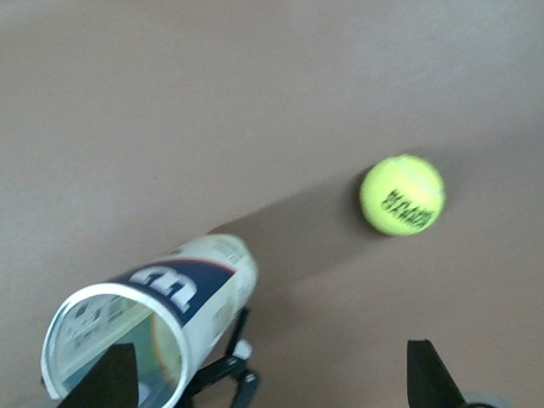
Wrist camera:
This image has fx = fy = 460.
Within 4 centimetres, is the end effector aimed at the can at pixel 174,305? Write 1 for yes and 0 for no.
0
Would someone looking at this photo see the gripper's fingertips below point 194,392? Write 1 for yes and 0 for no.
0
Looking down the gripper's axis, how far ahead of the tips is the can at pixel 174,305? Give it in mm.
78
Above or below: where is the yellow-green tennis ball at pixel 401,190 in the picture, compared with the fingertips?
above
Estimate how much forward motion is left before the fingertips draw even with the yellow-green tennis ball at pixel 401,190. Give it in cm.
21.0
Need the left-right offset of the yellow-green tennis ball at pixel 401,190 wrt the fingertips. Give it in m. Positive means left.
-0.092
